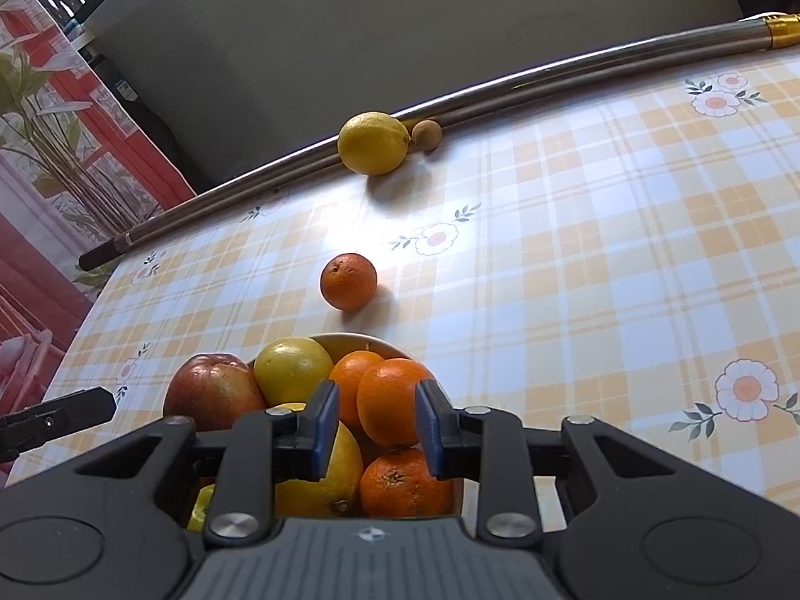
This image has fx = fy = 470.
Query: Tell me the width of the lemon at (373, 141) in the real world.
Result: about 6.1 cm
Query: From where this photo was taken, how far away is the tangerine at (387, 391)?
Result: about 18.9 cm
